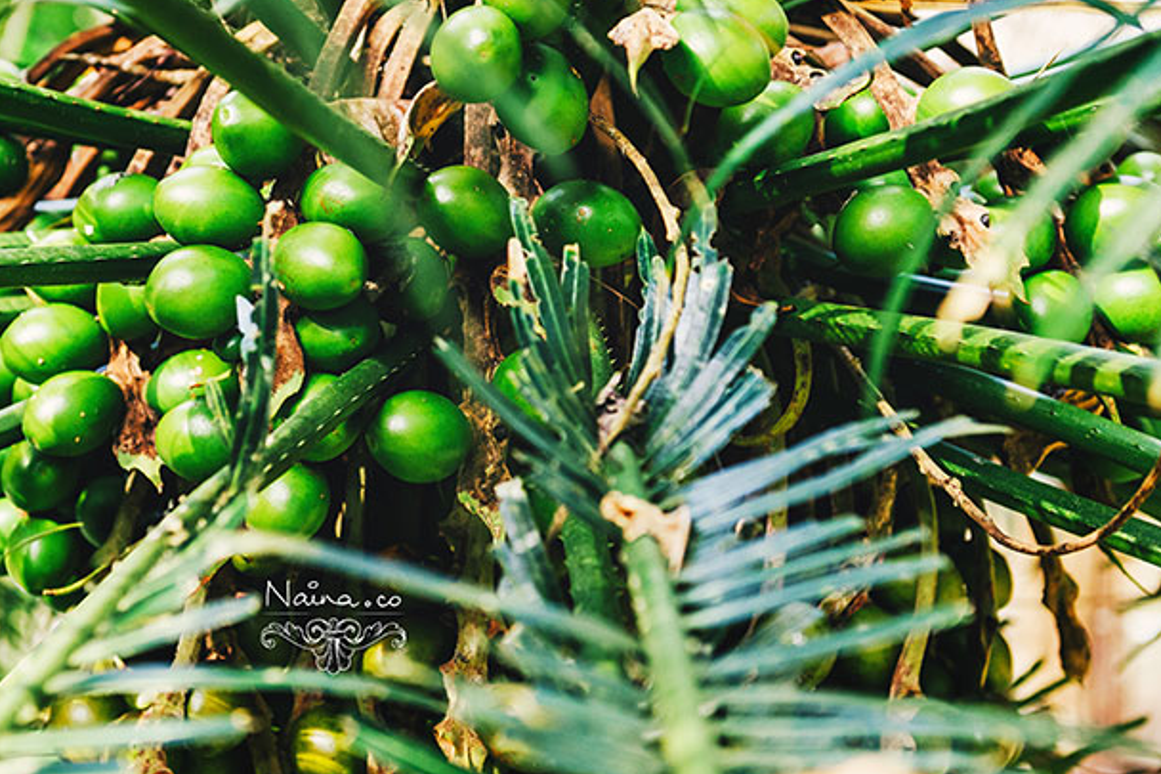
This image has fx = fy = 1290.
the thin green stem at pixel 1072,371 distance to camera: 18 inches.
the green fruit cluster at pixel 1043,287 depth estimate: 21 inches.
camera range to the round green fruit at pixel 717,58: 20 inches.
